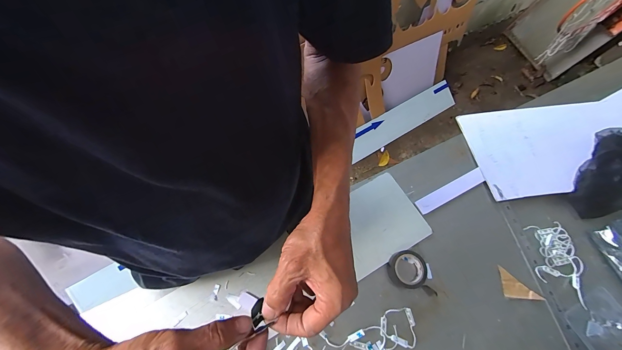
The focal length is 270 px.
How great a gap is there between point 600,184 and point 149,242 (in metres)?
0.739

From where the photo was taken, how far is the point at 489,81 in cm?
165.0

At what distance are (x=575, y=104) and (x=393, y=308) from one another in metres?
0.615

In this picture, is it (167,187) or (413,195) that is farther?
(413,195)

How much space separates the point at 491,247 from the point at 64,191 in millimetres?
590

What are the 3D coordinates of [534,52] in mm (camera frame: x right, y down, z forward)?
(1398, -765, 1671)

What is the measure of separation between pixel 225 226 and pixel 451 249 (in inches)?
15.78

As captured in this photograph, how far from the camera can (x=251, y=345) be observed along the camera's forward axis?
245 millimetres

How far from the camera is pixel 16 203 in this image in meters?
0.202

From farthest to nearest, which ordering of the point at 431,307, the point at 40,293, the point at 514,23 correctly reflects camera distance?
the point at 514,23
the point at 431,307
the point at 40,293

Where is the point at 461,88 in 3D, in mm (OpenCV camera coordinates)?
(888, -514, 1584)

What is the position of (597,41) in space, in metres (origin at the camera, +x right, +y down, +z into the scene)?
(1.518, -0.710, 1.420)

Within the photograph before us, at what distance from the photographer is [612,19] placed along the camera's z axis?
142.7 centimetres

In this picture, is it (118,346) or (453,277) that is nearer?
(118,346)

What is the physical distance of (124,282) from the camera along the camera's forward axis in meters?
0.563

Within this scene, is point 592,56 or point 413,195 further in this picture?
point 592,56

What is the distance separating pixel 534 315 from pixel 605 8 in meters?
1.750

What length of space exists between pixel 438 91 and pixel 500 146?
106.0 centimetres

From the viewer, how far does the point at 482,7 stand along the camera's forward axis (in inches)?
57.95

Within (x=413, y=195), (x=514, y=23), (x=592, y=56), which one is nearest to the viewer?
(x=413, y=195)

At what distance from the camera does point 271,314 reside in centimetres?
25.1

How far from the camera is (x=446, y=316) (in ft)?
1.432

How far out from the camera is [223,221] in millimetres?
281
